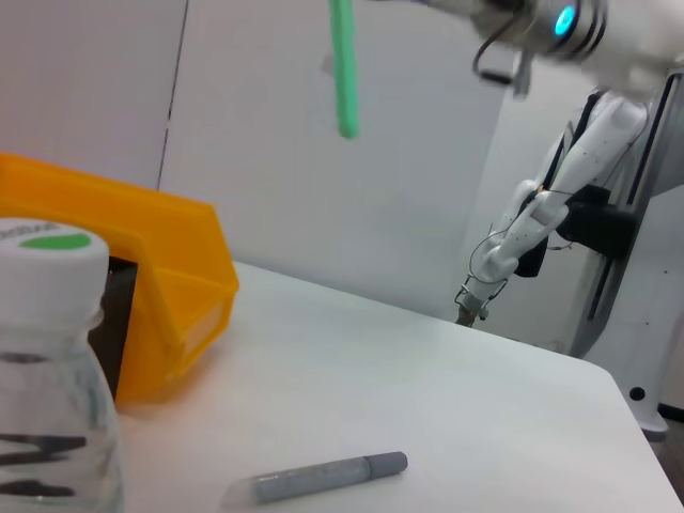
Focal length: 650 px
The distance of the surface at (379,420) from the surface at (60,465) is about 369 mm.
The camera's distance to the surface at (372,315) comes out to 749 mm.
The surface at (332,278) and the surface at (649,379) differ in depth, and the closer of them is the surface at (332,278).
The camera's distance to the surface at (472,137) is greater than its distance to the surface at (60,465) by 623 mm.
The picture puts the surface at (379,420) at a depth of 499 mm.
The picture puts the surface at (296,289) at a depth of 782 mm.
